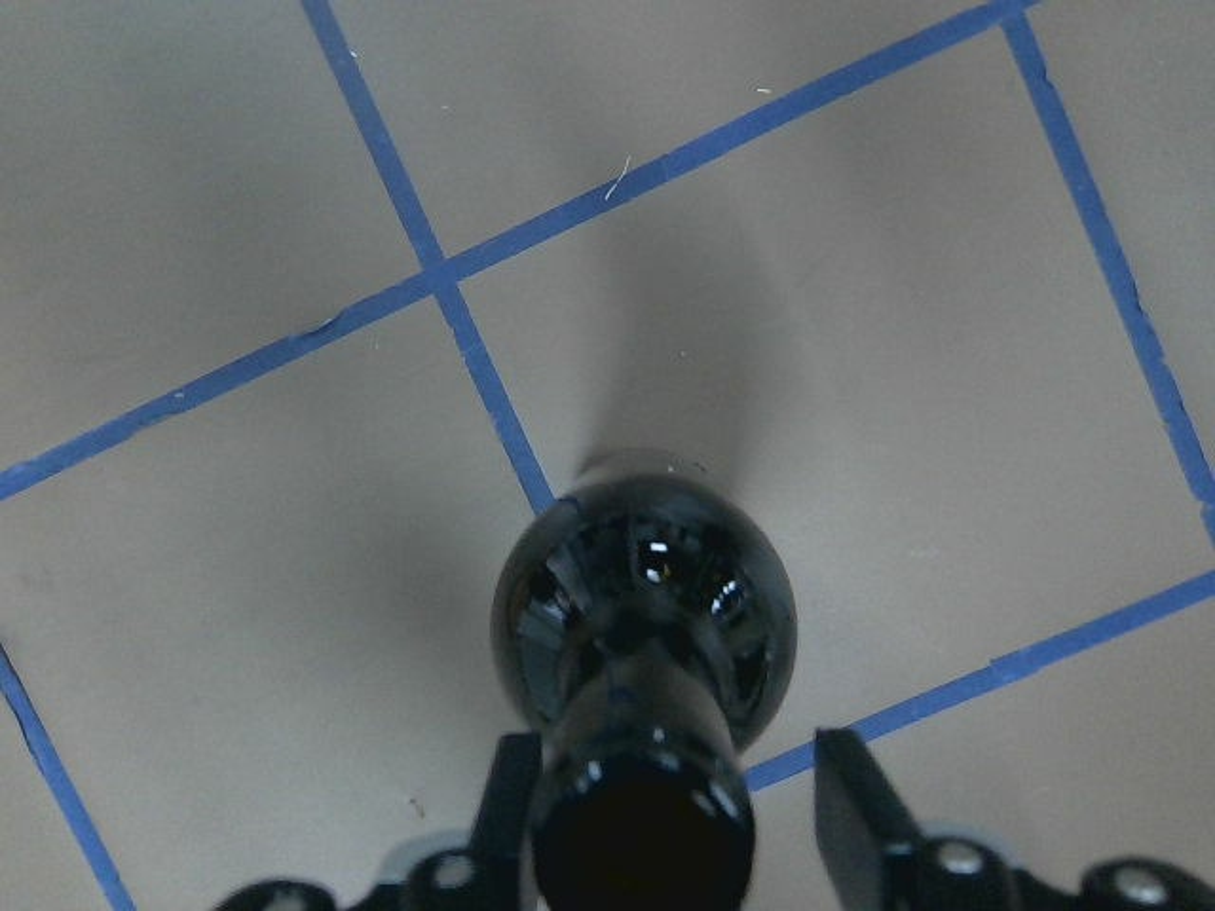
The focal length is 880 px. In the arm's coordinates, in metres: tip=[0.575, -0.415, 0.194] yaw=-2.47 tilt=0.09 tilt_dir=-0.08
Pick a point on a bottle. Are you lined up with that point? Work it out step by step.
Bottle: pixel (638, 625)
Where the gripper would land: (678, 779)
Offset right in the image ≈ -0.006 m
Offset up in the image ≈ 0.026 m
Image right, in the arm's axes = (cos(yaw), sin(yaw)) = (cos(-2.47), sin(-2.47)) = (-0.783, -0.622)
Image up, in the arm's axes = (-sin(yaw), cos(yaw)) = (0.622, -0.783)
Move = offset right × image right + offset up × image up = -0.006 × (-0.783, -0.622) + 0.026 × (0.622, -0.783) = (0.021, -0.017) m
Target = tip + move = (0.575, -0.415) + (0.021, -0.017) = (0.596, -0.432) m
Length of the move = √(0.021² + (-0.017)²) = 0.027 m
Lined up (within 0.02 m)? 0.027 ≥ 0.02, so no
